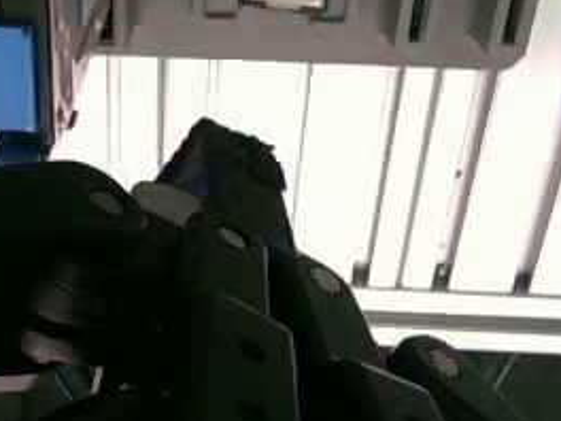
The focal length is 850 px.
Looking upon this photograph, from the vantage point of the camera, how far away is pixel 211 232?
0.414 ft

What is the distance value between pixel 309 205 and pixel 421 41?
103mm

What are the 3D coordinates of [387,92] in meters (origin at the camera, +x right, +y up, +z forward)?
(0.046, 0.051, 0.377)

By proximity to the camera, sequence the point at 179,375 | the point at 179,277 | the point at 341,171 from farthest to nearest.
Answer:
the point at 341,171
the point at 179,277
the point at 179,375

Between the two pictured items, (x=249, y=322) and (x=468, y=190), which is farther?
(x=468, y=190)

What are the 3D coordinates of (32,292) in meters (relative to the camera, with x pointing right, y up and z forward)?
(-0.033, -0.011, 0.109)

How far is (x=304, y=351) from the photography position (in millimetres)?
121

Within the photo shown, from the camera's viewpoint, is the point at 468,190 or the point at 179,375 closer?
the point at 179,375

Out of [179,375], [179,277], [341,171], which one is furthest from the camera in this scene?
[341,171]

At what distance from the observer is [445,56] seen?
36.2 cm

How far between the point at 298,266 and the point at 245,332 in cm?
3.7

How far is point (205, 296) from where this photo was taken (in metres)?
0.10

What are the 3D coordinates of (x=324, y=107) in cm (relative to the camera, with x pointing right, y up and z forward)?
(1.8, 4.5, 37.8)

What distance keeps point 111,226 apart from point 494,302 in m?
0.35

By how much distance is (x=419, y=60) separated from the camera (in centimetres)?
36.2

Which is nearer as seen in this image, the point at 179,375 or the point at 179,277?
the point at 179,375

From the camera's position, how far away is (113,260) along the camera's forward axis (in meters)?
0.11

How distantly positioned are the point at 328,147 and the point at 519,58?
8.8 centimetres

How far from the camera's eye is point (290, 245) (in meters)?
0.14

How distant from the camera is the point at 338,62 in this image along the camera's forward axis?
360 mm

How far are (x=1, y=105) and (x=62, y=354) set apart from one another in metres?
0.10

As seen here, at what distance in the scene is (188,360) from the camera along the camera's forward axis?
3.67 inches
